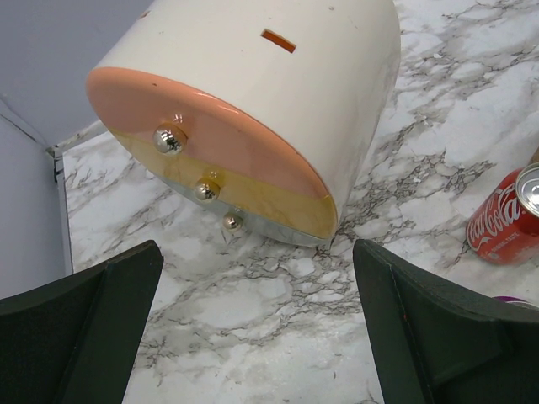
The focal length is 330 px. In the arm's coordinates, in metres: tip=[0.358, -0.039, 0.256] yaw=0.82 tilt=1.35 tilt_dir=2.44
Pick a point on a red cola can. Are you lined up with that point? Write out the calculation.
Red cola can: pixel (502, 231)
Spot straight below the gripper: (312, 321)
Gap right in the picture: about 0.178 m
Gap up in the picture: about 0.057 m
Picture right, in the arm's axes = (cos(yaw), sin(yaw)) = (cos(0.82), sin(0.82)) = (0.682, 0.731)
Picture up, in the arm's axes = (-sin(yaw), cos(yaw)) = (-0.731, 0.682)
Move = gap right * picture right + gap up * picture up = 0.178 * (0.682, 0.731) + 0.057 * (-0.731, 0.682) = (0.080, 0.169) m
New position = tip + move = (0.358, -0.039) + (0.080, 0.169) = (0.438, 0.130) m
Distance to move = sqrt(0.080^2 + 0.169^2) = 0.187 m
Lined up (within 0.02 m)? 0.187 >= 0.02, so no
